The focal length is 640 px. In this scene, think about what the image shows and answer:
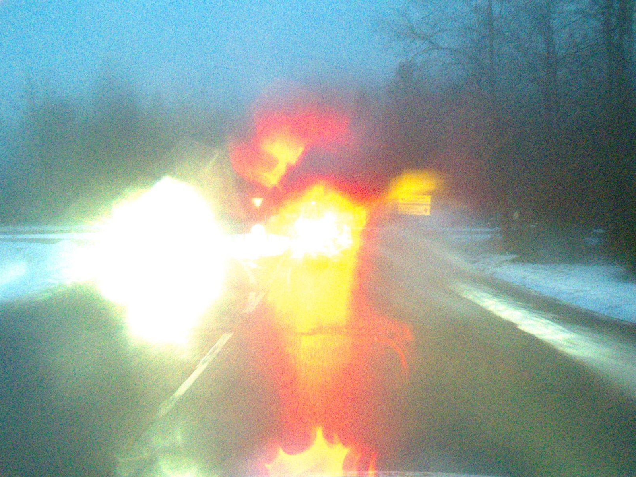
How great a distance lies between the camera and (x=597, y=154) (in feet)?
73.6

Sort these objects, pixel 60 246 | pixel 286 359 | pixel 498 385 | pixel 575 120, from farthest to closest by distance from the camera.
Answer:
pixel 60 246, pixel 575 120, pixel 286 359, pixel 498 385

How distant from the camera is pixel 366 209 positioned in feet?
144

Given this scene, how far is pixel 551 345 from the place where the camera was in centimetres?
849

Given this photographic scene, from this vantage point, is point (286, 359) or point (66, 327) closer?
point (286, 359)

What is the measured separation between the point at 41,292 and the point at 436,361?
34.6ft

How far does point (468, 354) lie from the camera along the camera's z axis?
7.83 metres

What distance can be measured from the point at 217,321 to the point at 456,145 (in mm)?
34753

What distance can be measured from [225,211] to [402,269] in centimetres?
1691

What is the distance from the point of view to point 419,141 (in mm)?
43025

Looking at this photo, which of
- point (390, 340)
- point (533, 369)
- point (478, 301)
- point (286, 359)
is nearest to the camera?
point (533, 369)

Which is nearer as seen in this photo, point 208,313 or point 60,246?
point 208,313

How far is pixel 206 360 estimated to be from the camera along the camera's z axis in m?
7.37

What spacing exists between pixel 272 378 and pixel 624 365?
3823mm

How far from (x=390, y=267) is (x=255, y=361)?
121 feet

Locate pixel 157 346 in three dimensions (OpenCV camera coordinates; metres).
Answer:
(-2.08, 1.33, 8.42)

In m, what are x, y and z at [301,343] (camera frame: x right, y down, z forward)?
(-0.21, 1.31, 8.41)

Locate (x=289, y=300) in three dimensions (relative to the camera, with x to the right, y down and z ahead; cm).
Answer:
(-58, 121, 1318)

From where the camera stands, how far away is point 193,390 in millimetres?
6162

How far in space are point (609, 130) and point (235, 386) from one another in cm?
1791

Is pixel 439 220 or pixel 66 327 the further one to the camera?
pixel 439 220

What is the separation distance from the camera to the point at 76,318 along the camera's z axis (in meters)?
11.0

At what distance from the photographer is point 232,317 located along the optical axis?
433 inches
